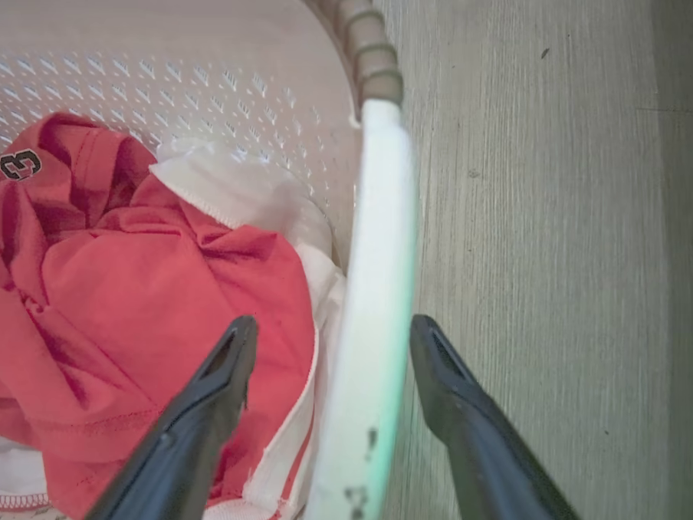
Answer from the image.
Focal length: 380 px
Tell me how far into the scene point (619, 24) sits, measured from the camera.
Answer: 23.2 centimetres
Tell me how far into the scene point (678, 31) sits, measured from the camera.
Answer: 22.6 centimetres
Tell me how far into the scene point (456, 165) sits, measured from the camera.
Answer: 23.0 centimetres
